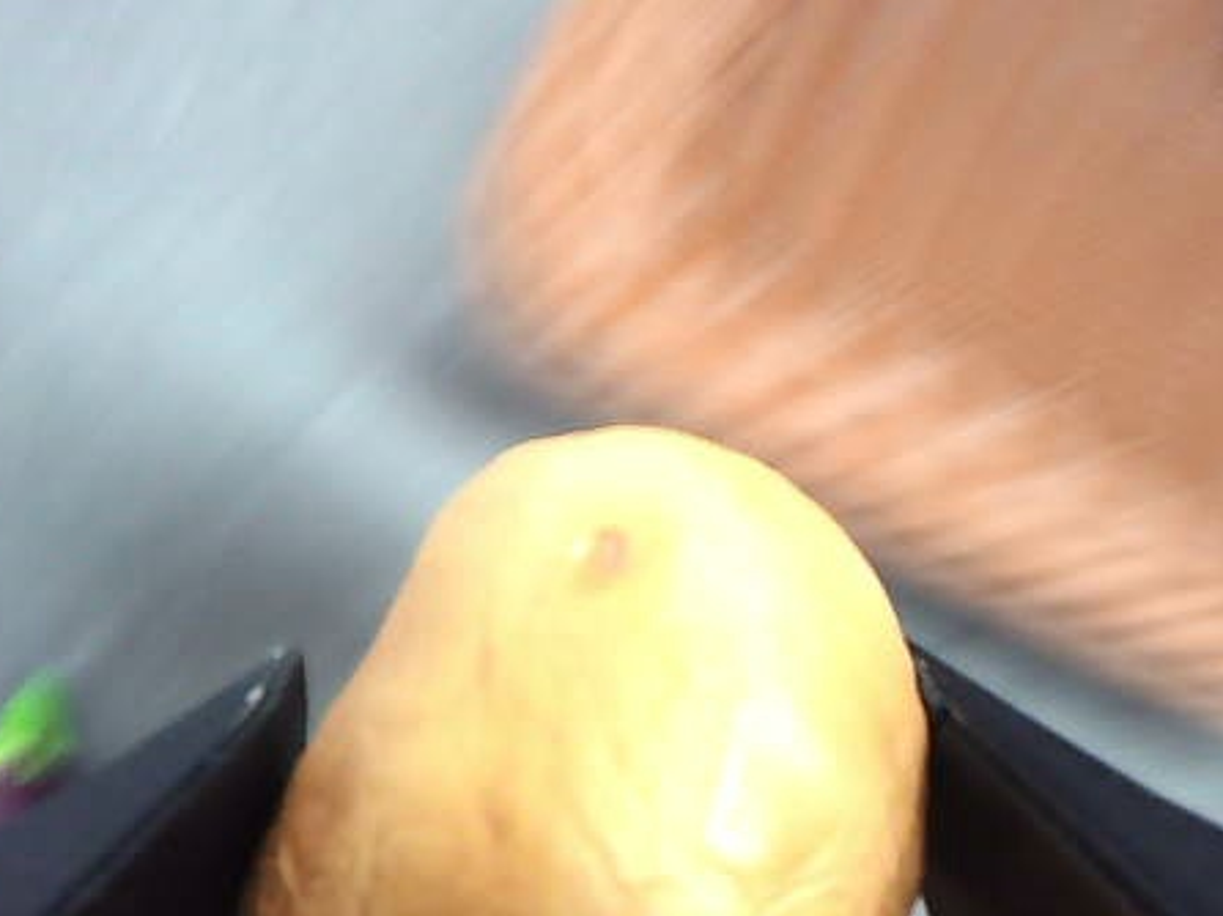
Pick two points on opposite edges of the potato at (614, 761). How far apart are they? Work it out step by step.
True span ≈ 5.3 cm
Opposite edges: (300, 761), (925, 761)
Apparent span = 925 - 300 = 625 px
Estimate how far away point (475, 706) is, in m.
0.094
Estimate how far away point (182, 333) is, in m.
0.462
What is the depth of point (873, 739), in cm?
9.6
